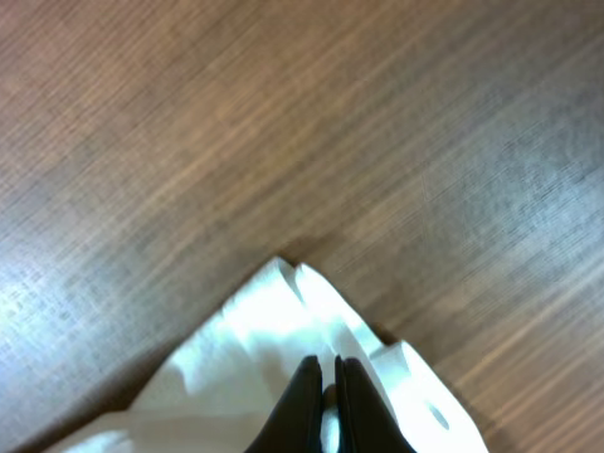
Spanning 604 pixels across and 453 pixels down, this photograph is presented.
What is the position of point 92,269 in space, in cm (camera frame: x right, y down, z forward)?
(-7.5, 1.6, 15.4)

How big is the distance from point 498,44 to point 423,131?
41 millimetres

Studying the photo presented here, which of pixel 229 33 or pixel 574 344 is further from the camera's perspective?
pixel 574 344

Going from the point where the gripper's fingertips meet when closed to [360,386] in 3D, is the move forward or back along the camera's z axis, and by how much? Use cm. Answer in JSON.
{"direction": "back", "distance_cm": 2.0}

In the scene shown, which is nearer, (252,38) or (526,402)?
(252,38)

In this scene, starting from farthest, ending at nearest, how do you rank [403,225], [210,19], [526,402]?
1. [526,402]
2. [403,225]
3. [210,19]

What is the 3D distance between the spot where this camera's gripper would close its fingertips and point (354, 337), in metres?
0.072

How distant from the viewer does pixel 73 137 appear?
0.142 metres

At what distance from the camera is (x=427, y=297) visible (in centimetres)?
16.4

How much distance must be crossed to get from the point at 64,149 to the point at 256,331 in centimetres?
9.3

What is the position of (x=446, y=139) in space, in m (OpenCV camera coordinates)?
(0.054, -0.033, 0.148)

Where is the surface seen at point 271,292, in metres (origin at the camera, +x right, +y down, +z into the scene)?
(-0.011, 0.025, 0.156)

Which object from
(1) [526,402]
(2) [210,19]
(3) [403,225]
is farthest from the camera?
(1) [526,402]

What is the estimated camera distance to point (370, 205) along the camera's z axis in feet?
0.502

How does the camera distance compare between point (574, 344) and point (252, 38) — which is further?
point (574, 344)

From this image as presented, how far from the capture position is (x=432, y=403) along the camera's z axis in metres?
0.176

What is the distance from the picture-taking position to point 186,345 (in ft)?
0.534

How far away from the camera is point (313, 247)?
6.15 inches

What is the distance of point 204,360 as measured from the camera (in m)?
0.165

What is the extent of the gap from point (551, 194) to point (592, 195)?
0.060ft

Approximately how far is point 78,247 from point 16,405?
0.070 m

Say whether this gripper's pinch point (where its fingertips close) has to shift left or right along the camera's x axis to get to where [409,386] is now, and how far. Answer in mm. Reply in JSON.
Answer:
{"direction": "right", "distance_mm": 39}

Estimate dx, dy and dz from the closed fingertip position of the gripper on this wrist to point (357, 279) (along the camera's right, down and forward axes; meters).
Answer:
(0.014, -0.013, 0.066)

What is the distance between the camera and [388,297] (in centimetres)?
16.3

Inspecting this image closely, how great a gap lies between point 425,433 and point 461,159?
123mm

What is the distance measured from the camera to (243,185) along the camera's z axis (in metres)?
0.149

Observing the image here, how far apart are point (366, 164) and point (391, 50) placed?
4.0cm
